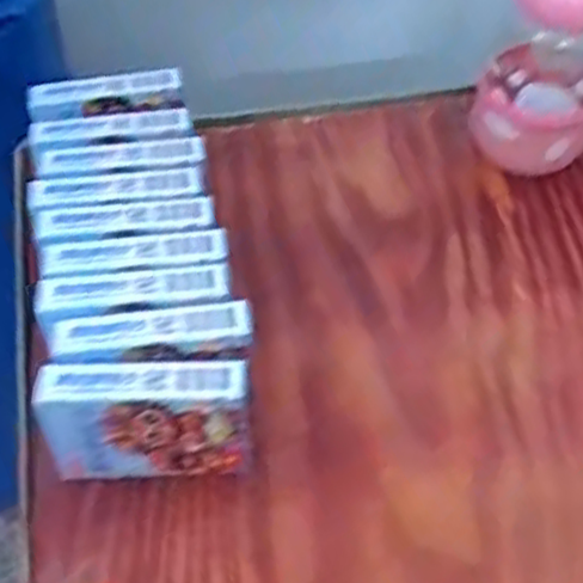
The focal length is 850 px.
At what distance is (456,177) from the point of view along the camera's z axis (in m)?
0.553

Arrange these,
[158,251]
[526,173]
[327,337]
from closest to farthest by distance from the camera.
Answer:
1. [158,251]
2. [327,337]
3. [526,173]

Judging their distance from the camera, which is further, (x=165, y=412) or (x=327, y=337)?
(x=327, y=337)

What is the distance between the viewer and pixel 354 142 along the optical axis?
574mm

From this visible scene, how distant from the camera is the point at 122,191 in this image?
0.455 metres

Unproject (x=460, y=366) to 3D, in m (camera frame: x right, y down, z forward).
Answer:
(0.090, 0.040, 0.460)

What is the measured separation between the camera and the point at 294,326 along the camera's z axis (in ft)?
1.553

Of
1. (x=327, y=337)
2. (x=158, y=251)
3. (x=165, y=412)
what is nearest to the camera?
(x=165, y=412)

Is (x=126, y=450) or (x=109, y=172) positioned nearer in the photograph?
(x=126, y=450)

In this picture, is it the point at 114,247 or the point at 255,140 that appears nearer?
the point at 114,247

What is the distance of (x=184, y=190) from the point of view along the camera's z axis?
45.1cm

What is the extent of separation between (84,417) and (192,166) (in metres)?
0.161

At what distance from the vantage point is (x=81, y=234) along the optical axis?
43.4cm

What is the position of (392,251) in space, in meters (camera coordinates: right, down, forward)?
(0.061, -0.024, 0.518)

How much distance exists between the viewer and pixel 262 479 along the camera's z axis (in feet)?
1.379

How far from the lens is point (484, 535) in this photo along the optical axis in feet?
1.316

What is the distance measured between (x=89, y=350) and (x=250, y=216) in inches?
6.31

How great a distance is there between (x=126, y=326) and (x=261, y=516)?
4.39 inches

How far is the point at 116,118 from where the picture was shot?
495mm

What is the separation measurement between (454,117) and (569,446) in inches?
10.30

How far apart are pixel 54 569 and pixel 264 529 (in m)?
0.099

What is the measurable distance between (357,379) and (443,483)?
0.071 meters

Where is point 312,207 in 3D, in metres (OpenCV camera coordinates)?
(0.013, -0.053, 0.534)
